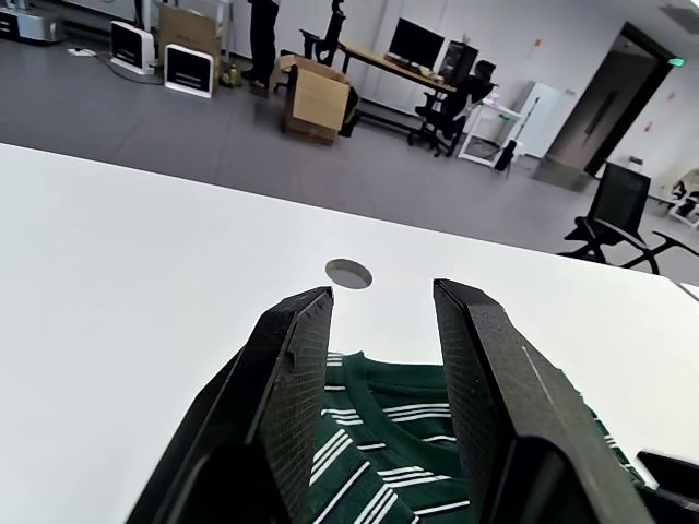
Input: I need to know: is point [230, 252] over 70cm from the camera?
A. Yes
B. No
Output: B
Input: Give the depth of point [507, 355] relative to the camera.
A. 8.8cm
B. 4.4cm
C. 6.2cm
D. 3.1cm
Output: C
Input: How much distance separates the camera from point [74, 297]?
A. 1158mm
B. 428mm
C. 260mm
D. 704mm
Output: C
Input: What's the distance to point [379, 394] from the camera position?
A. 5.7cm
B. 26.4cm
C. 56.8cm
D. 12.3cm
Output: B
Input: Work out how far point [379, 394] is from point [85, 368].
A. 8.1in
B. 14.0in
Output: A
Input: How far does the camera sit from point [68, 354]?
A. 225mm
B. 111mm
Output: A
